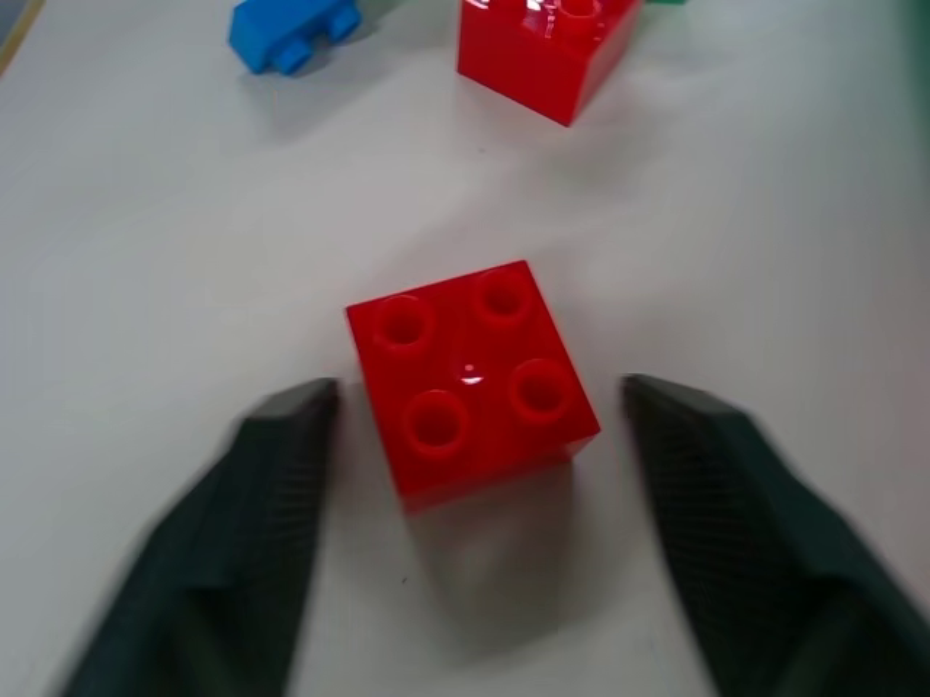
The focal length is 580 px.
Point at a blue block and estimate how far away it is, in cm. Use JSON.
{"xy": [272, 32], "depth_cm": 12.8}
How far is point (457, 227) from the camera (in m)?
0.123
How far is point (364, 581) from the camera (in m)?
0.093
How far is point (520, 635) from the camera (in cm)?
9.2
